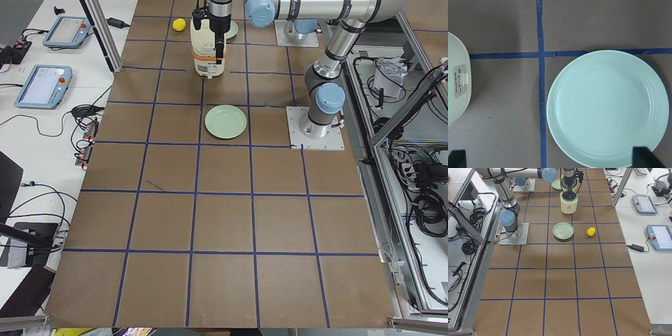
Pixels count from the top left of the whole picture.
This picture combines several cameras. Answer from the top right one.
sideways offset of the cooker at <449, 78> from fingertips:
109 millimeters left
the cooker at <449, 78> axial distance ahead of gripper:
180 millimeters
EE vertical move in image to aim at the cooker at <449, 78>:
up
